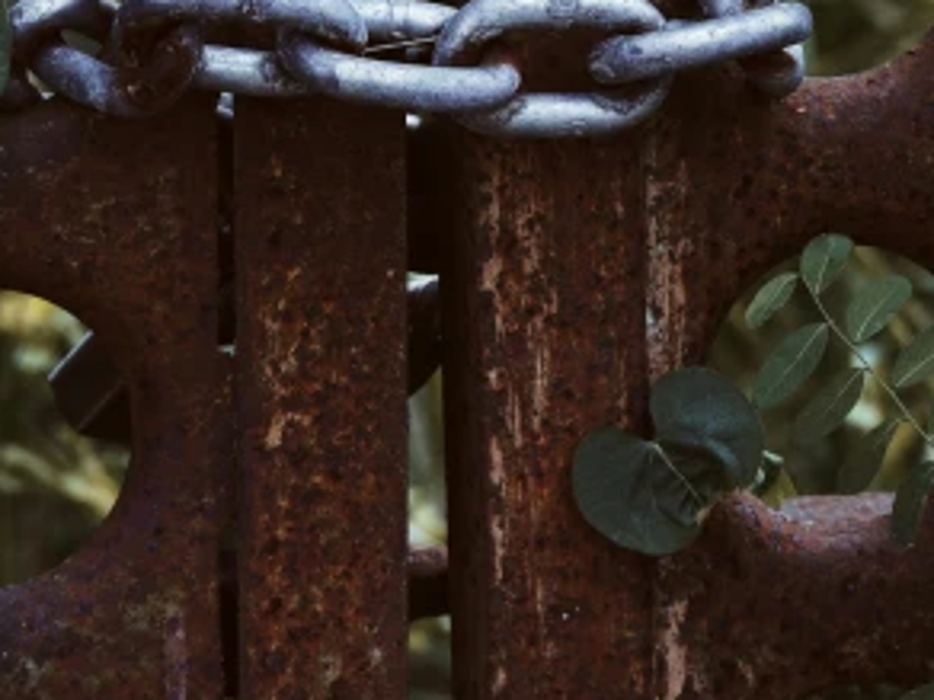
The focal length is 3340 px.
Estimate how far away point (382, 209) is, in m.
0.737
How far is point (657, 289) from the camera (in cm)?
75.7
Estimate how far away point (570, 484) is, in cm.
74.8
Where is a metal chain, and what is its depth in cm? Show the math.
Location: (395, 36)
Opposite edges: (17, 43), (804, 30)
Apparent size = sqrt((804 - 17)^2 + (43 - 30)^2) = 787 px
Actual size ≈ 16.5 cm
Depth = focal length * actual size / apparent size = 3340 * 16.5 / 787 = 70.0 cm
